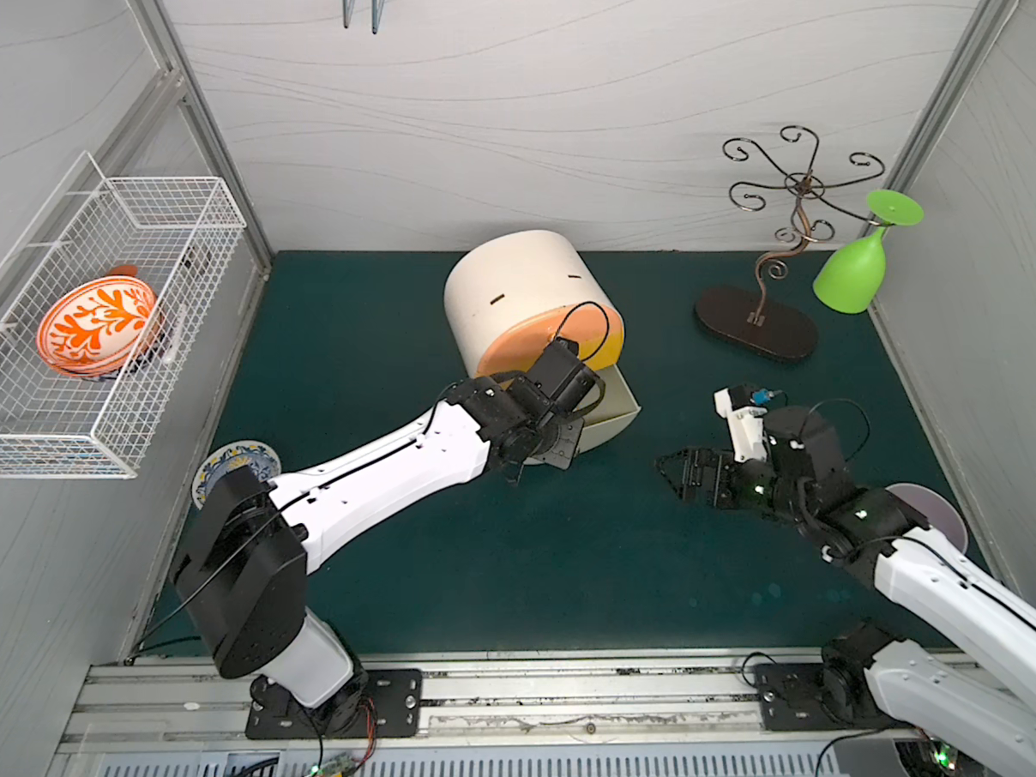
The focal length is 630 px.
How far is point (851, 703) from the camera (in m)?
0.67
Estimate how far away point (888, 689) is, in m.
0.62
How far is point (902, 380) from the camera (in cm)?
107.7
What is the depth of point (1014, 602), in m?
0.50
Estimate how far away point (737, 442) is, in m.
0.73
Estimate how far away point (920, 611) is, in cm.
54.1
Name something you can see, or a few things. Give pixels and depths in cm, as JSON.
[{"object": "brown metal cup stand", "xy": [759, 323], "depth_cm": 111.4}, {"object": "green plastic goblet", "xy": [850, 282], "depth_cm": 88.8}]
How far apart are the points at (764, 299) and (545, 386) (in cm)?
59.3
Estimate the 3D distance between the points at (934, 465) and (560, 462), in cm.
63.1
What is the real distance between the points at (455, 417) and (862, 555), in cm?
39.3
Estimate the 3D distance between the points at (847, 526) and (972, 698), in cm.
18.2
